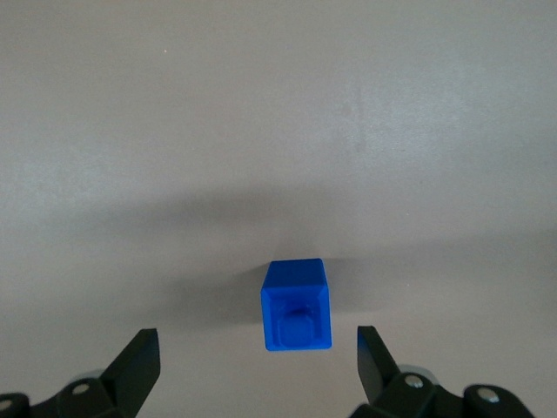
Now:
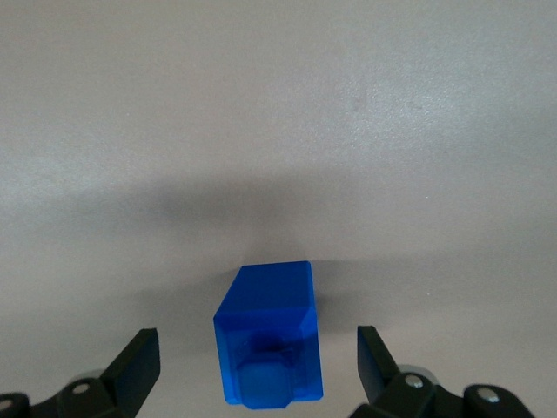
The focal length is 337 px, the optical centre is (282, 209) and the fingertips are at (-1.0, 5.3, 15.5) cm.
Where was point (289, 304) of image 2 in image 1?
[310, 283]
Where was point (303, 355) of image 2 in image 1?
[319, 317]
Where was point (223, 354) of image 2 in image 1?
[266, 314]
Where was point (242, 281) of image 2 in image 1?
[272, 271]
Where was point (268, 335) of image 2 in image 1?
[297, 302]
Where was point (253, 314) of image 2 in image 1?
[286, 289]
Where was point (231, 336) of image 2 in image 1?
[272, 302]
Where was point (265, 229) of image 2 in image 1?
[285, 233]
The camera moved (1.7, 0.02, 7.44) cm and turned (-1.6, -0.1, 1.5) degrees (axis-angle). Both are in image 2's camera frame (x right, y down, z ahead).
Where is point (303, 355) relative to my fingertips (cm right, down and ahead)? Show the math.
Same point in image 1: (319, 317)
Lens distortion: small
Corrected for the turn = (319, 317) rotated by (1.6, 0.1, -1.5) degrees = (322, 306)
Parallax in y = 306 - 355 = -49 px
Pixels from centre = 306 - 209 = 97 px
Depth = (focal length * move down - pixels from centre * move ahead) / parallax = (337 * 0.02 - 97 * 7.44) / (-49) = (6.74 - 721.68) / (-49) = -714.94 / (-49) = 14.6 cm
Right of the camera = (x - centre x) * depth / focal length = (303 - 282) * 14.6 / 337 = 0.9 cm
Down from the camera = (y - centre y) * depth / focal length = (355 - 209) * 14.6 / 337 = 6.3 cm
From the fingertips = (right, down, depth) - fingertips = (0.9, 6.3, 14.6) - (-1.0, 5.3, 15.5) = (1.9, 1.0, -0.9) cm
Between the fingers? yes
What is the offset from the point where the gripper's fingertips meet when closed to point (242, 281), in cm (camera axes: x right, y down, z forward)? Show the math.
Same point in image 1: (272, 271)
Lens distortion: small
Corrected for the turn = (272, 271) rotated by (1.6, 0.1, -1.5) degrees = (274, 262)
Parallax in x = 274 - 242 = 32 px
Pixels from centre = 274 - 282 = -8 px
Depth = (focal length * move right - pixels from centre * move ahead) / parallax = (337 * 1.7 - (-8) * 7.44) / 32 = (572.9 - (-59.52)) / 32 = 632.42 / 32 = 19.8 cm
Right of the camera = (x - centre x) * depth / focal length = (242 - 282) * 19.8 / 337 = -2.4 cm
Down from the camera = (y - centre y) * depth / focal length = (281 - 209) * 19.8 / 337 = 4.2 cm
From the fingertips = (right, down, depth) - fingertips = (-2.4, 4.2, 19.8) - (-1.0, 5.3, 15.5) = (-1.4, -1.1, 4.3) cm
Between the fingers? no
